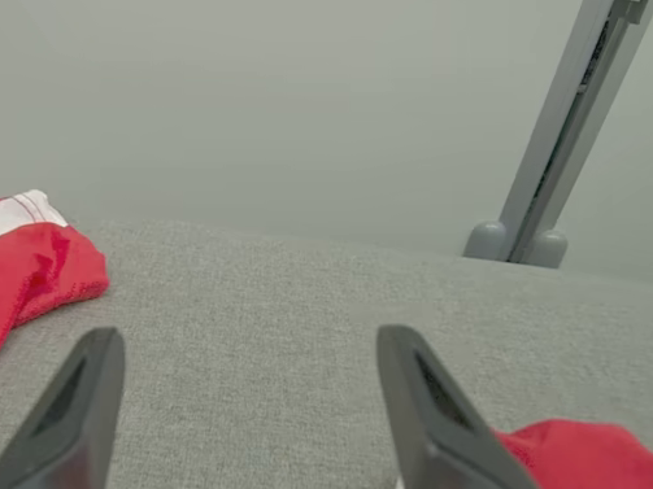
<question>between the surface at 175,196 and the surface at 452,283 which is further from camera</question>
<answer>surface at 175,196</answer>
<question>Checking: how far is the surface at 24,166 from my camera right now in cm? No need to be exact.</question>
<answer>68</answer>
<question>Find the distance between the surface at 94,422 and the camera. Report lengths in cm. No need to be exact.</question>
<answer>8</answer>
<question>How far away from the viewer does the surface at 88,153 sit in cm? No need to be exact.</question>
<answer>68</answer>
